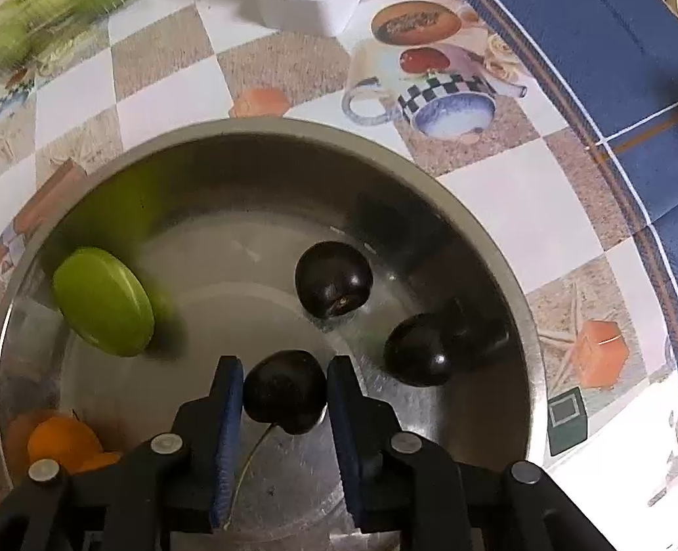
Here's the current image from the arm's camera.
camera-to-dark plum located at (285,389) distance = 11.8 cm
camera-to-green mango located at (103,300) distance = 14.1 cm
camera-to-point at (592,121) distance = 17.2 cm
camera-to-point at (27,384) distance = 14.7 cm
camera-to-point at (64,123) distance = 19.9 cm
camera-to-point at (104,491) distance = 6.2 cm
the point at (254,40) depth estimate = 19.9 cm
